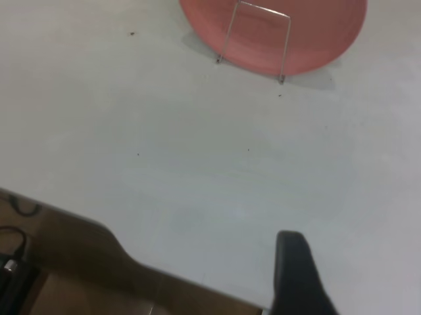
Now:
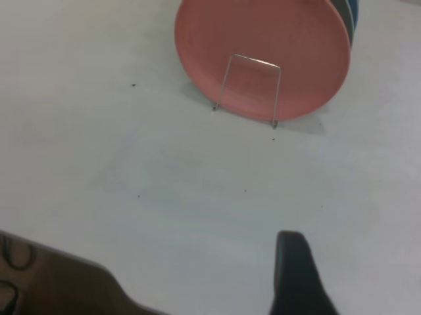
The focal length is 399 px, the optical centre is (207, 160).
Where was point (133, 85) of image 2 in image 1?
[132, 34]
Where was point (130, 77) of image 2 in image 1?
[128, 24]
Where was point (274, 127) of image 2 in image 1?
[281, 83]
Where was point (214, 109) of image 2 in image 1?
[217, 61]
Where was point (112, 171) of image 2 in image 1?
[109, 128]
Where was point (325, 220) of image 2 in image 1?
[330, 182]
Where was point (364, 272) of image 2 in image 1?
[366, 236]
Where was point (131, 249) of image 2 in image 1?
[129, 209]
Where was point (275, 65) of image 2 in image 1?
[285, 15]
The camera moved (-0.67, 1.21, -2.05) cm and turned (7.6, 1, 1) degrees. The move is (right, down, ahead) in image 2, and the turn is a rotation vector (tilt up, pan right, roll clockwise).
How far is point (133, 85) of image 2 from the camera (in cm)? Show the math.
In image 1: (132, 34)
Lens distortion: small
With the camera's turn undone = (132, 34) rotated by (-7.6, -1, -1) degrees = (126, 91)
Parallax in x = 126 − 133 = -7 px, too small to triangulate
Depth ≈ 55.8 cm
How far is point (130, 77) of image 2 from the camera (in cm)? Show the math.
In image 1: (128, 24)
Lens distortion: small
With the camera's turn undone = (128, 24) rotated by (-7.6, -1, -1) degrees = (122, 82)
Parallax in x = 122 − 130 = -8 px, too small to triangulate
Depth ≈ 56.6 cm
